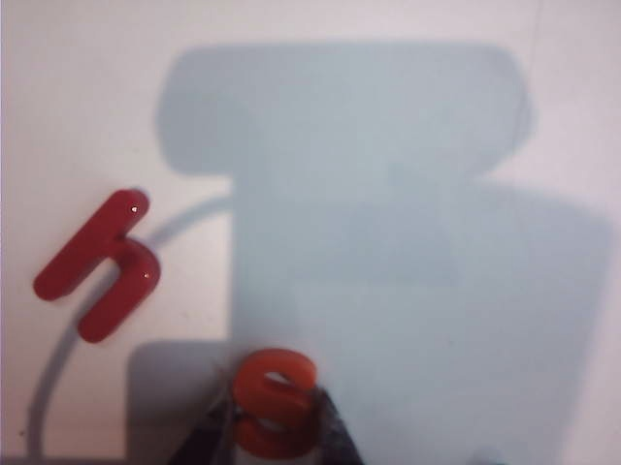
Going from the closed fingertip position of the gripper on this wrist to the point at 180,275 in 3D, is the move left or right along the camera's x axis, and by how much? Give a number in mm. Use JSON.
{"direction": "left", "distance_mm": 21}

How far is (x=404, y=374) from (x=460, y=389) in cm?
1.3

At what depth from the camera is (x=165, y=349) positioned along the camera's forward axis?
100mm

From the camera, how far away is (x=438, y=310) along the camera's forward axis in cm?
9.8

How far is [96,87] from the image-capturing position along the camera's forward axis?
0.095 metres

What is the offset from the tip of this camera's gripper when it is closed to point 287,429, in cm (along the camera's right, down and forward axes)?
(0.3, 0.6, 0.1)

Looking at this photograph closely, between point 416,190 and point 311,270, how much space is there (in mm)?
29

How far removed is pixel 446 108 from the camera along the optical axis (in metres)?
0.094

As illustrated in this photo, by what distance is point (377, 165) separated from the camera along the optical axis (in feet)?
0.312

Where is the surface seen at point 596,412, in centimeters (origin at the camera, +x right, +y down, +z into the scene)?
(6.3, 4.1, 9.9)

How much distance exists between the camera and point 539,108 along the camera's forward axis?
0.306 feet

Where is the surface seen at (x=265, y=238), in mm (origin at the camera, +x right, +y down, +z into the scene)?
(-11, 2, 97)

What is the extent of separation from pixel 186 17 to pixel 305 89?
0.094ft

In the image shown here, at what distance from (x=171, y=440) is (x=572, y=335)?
0.305ft

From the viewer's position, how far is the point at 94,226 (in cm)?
9.3

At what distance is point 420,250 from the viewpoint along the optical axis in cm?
9.7

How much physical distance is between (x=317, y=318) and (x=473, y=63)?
0.209ft

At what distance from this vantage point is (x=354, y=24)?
92 mm

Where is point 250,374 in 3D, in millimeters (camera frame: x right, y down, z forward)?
(-14, 30, 93)

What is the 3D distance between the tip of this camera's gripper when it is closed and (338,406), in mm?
15
